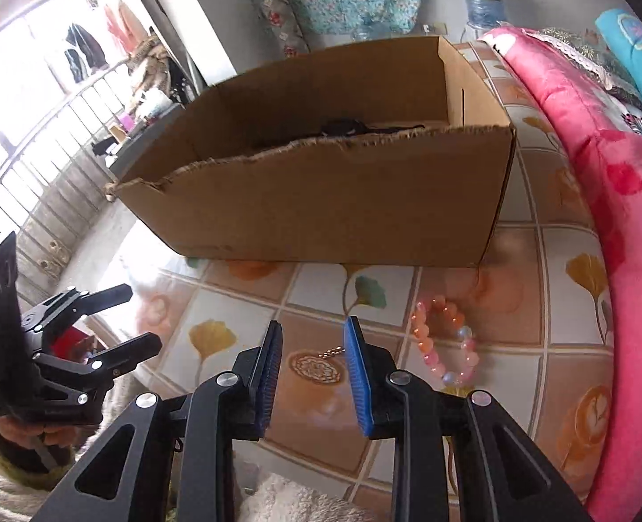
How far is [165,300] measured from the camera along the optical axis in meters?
0.252

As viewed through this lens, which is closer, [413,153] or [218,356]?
[413,153]

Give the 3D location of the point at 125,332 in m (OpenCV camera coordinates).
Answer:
(-0.222, 0.082, 0.244)

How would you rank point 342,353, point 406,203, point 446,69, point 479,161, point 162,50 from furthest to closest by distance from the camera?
point 162,50 → point 446,69 → point 342,353 → point 406,203 → point 479,161

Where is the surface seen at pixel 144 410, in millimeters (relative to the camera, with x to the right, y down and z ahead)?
(-50, 43, 58)

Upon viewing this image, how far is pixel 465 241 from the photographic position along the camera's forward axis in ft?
0.509

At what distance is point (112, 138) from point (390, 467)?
201.9 centimetres

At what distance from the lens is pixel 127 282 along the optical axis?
291 millimetres

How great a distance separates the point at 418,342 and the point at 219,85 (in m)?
0.380

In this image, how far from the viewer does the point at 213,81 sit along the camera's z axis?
4.781 ft

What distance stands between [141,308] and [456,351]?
0.308 meters

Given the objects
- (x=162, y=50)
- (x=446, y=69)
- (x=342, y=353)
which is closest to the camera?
(x=342, y=353)

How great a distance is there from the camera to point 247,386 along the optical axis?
3.02 inches

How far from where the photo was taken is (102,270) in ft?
4.136

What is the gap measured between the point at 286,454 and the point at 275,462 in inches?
0.40

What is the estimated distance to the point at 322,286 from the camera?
0.209m

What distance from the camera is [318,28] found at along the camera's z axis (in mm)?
1447

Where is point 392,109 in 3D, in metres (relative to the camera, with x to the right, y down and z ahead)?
(0.088, -0.185, 0.289)

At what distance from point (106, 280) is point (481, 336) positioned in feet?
1.484

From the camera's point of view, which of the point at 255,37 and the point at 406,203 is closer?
the point at 406,203

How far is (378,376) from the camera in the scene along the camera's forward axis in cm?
8.2

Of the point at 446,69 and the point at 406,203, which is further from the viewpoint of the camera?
the point at 446,69

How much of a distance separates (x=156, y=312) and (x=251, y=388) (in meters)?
0.230
